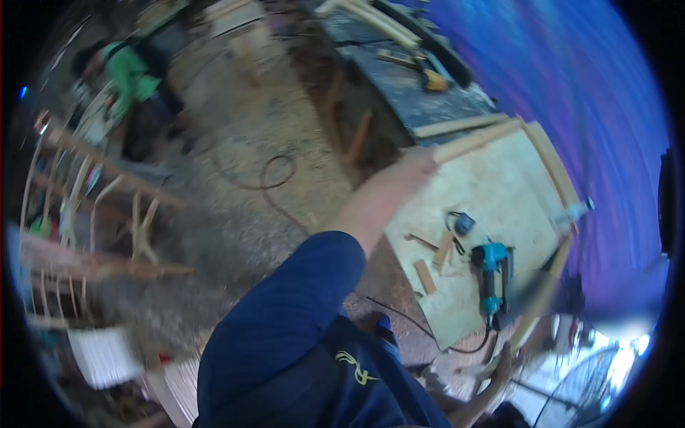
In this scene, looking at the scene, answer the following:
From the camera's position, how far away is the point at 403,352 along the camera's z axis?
1.168 m

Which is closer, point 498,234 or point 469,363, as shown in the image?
point 498,234

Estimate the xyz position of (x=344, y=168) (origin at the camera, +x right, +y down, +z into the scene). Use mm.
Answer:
(32, -247, 1455)

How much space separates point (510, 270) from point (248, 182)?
1.572m

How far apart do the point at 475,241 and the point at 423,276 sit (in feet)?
0.620

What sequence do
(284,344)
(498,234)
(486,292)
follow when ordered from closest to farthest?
(284,344)
(486,292)
(498,234)

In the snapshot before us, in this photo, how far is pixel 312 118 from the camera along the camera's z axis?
1.630 meters

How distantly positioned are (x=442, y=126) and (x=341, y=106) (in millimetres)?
976

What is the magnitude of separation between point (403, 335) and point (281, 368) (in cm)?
135.5

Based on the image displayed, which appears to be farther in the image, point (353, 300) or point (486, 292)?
point (353, 300)

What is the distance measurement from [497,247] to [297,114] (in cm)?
160.4

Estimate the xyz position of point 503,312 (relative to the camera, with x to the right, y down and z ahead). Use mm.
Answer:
(490, 319, 457)

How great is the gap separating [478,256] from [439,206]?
0.183 metres

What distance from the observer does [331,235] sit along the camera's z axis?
27.4 cm

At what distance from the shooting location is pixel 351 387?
162 millimetres

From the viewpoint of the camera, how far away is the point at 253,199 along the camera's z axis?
1.457 metres

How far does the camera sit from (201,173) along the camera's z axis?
57.75 inches

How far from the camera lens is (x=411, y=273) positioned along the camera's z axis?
1.704 ft

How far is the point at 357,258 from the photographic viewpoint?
269 millimetres

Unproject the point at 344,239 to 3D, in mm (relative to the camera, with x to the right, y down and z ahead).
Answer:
(7, 41, 271)

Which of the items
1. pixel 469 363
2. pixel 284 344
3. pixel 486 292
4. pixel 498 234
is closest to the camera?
pixel 284 344

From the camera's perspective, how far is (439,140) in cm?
62.3
